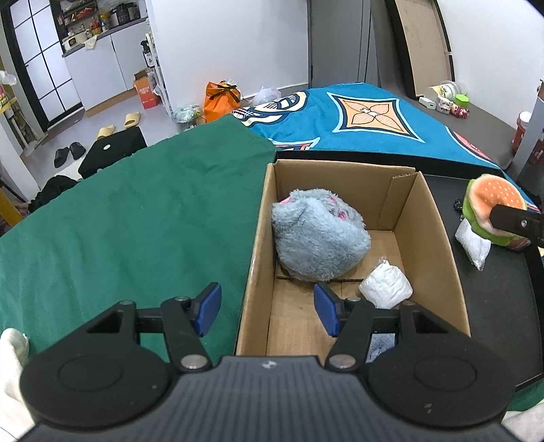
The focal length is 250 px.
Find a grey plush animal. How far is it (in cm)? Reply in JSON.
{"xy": [322, 238], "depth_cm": 20.2}
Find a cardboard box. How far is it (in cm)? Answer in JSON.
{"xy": [144, 82], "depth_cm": 146.5}
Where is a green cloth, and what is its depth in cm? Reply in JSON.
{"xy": [165, 223], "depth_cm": 32.8}
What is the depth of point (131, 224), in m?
0.333
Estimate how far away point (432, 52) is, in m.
0.578
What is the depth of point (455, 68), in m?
0.614
